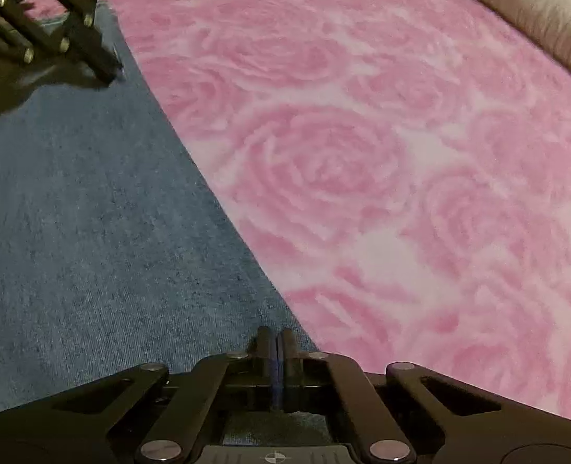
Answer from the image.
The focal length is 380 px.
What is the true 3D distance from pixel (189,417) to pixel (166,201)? About 14.5 centimeters.
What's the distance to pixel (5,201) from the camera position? About 17.6 centimeters.
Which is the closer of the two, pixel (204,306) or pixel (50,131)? Pixel (204,306).
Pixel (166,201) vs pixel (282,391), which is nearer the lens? Pixel (282,391).
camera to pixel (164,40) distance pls About 29.5 centimeters.
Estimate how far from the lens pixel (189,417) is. About 6.5 centimeters.
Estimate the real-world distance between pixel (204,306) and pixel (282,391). About 7.9 centimeters.
